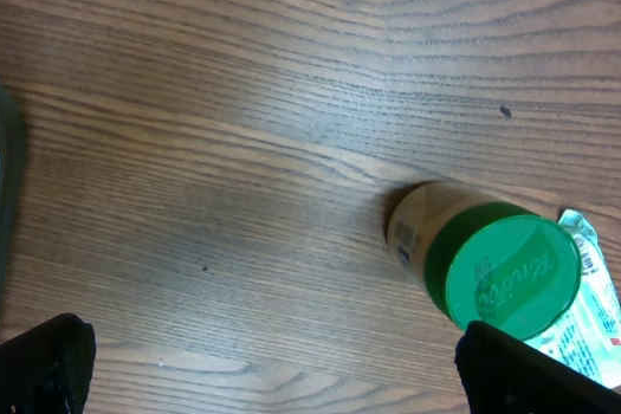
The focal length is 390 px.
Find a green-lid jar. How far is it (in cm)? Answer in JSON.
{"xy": [490, 256], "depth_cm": 17.5}
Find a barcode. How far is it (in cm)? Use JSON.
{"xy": [403, 231], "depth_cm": 22.7}
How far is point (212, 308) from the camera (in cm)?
26.5
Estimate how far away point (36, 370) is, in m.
0.077
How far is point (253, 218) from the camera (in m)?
0.252
